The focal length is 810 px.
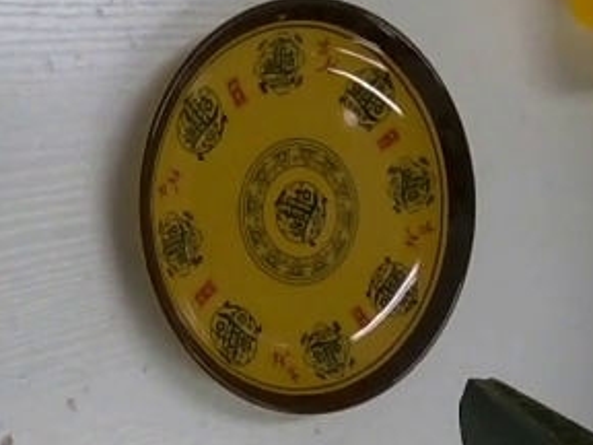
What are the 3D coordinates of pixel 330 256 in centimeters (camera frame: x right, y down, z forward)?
(1.3, 1.4, 31.7)

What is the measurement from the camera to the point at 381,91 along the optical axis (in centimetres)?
32.8

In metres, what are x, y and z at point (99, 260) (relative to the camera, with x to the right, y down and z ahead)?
(-0.066, 0.013, 0.265)

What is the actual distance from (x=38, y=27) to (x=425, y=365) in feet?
0.677

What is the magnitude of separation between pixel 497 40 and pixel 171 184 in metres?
0.178

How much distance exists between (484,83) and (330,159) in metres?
0.094

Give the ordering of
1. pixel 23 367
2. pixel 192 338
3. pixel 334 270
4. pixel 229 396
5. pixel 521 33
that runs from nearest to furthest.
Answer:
pixel 23 367 < pixel 192 338 < pixel 229 396 < pixel 334 270 < pixel 521 33

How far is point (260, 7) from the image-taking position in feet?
0.935

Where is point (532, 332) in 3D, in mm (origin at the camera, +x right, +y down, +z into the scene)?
(113, 53, 389)

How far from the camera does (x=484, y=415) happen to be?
13.9cm

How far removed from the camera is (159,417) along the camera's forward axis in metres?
0.277

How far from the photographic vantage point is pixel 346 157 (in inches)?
12.67

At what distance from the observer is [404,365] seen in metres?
0.325

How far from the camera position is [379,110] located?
0.330 metres

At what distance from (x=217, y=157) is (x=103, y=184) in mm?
43

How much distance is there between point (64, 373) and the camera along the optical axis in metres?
0.258

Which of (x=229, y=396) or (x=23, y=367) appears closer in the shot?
(x=23, y=367)

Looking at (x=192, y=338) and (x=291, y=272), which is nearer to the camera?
(x=192, y=338)

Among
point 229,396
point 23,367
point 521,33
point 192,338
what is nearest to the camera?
point 23,367

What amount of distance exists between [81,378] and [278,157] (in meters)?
0.108

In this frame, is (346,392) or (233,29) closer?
(233,29)

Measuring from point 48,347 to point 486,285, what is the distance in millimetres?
204

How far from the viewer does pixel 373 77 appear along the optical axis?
0.324 metres
